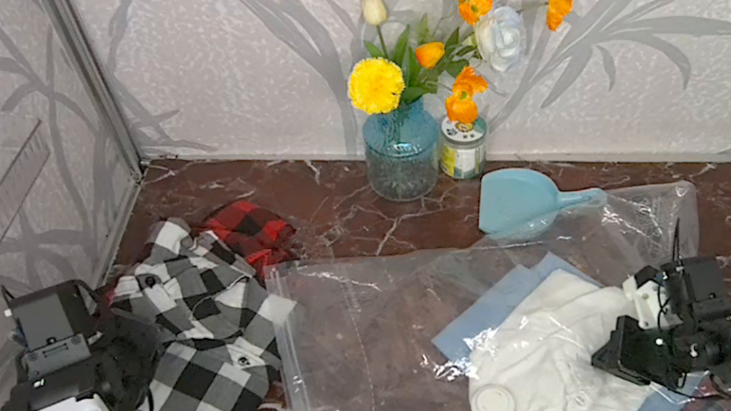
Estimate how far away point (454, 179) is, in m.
1.21
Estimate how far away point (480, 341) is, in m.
0.91
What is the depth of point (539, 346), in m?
0.94
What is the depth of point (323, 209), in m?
1.17
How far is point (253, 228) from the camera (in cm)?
109.9
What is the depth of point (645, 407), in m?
0.89
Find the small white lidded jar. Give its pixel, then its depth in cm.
(461, 158), 117.5 cm
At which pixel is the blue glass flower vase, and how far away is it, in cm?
(403, 164), 110.0 cm
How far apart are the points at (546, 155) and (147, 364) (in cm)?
77.7
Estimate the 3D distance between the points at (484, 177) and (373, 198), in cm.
19.4
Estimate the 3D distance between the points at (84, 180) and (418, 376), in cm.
64.5
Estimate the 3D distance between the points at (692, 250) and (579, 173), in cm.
25.8
